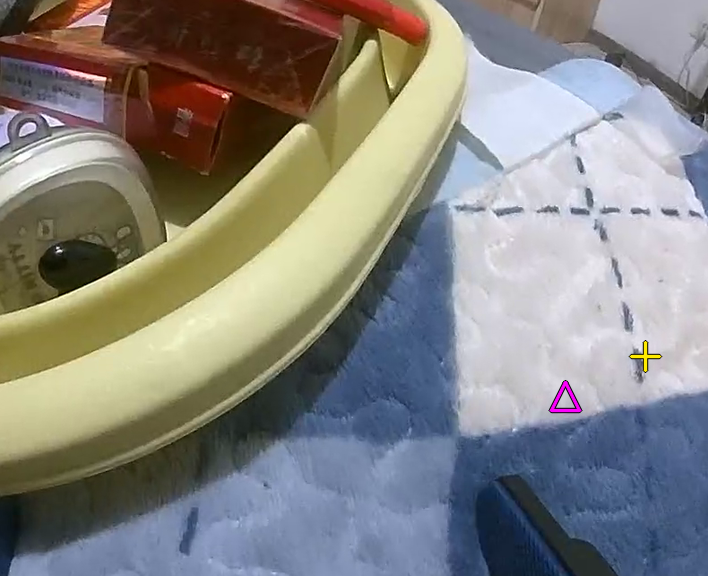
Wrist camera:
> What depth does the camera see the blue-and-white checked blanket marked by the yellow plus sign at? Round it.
Roughly 17cm from the viewpoint.
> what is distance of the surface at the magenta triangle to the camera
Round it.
That's 16cm.
